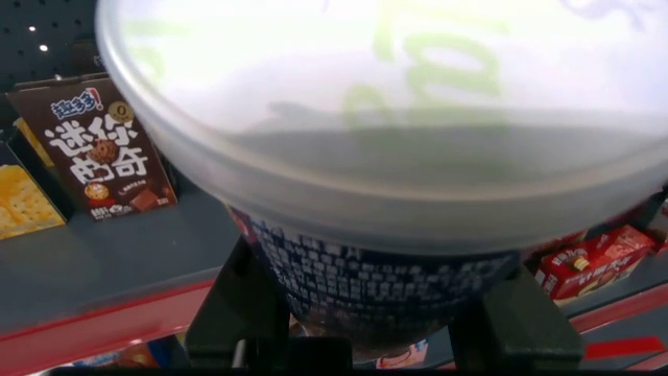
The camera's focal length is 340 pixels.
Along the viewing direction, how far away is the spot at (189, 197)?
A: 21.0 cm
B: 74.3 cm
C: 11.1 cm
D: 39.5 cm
D
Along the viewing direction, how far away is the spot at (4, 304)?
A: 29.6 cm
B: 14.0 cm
A
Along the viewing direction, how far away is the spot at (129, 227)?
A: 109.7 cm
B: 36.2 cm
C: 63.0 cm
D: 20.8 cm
B
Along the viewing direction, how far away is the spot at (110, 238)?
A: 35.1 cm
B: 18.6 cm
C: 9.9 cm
A
